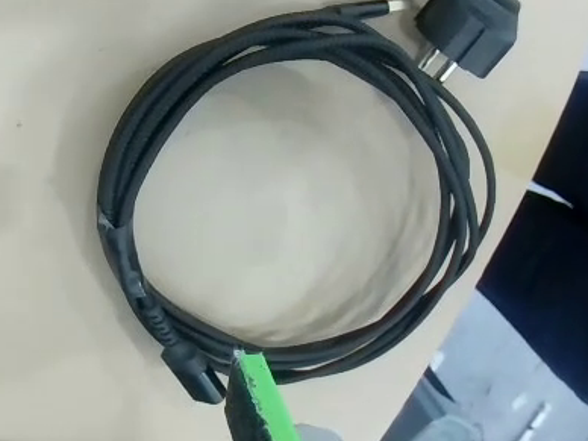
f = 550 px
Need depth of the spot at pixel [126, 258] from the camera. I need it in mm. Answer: around 185 mm
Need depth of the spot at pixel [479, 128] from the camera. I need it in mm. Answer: around 242 mm
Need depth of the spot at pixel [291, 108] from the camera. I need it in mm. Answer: around 202 mm
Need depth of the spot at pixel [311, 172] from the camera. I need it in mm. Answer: around 217 mm
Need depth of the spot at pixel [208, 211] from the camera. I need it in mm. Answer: around 207 mm
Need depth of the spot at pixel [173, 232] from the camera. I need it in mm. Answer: around 205 mm
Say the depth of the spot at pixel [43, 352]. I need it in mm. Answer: around 205 mm
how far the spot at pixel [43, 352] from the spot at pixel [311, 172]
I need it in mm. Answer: around 132 mm
